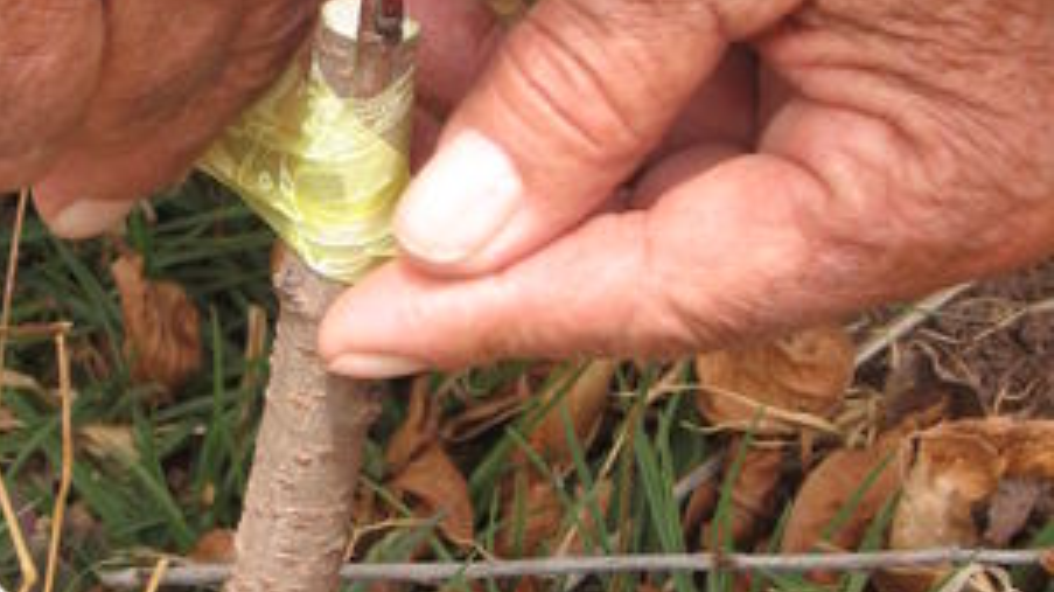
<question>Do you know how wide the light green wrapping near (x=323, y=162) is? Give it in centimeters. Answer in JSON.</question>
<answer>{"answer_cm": 2.4}</answer>
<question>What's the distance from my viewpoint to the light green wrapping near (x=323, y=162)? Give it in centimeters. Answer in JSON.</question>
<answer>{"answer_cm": 47.7}</answer>
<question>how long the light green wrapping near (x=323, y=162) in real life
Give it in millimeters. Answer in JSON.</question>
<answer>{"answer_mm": 34}</answer>
